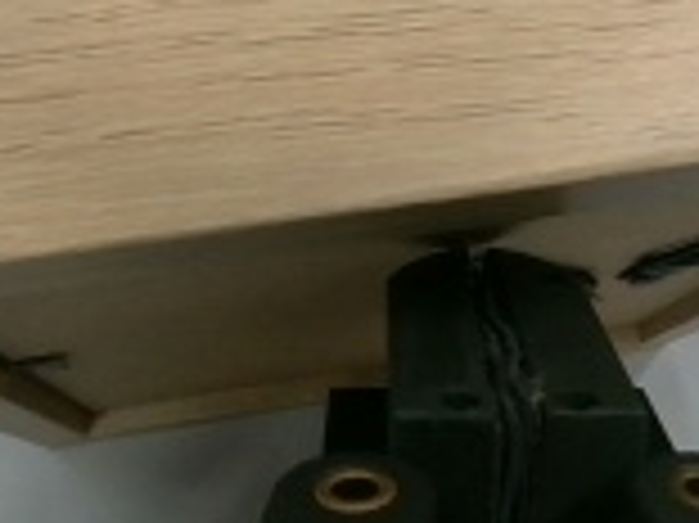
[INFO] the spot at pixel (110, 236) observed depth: 7 centimetres.
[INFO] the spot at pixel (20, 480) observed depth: 18 centimetres.
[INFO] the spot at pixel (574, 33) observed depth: 7 centimetres.
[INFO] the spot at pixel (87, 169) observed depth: 7 centimetres.
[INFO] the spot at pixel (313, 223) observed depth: 7 centimetres.
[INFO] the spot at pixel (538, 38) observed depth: 7 centimetres.
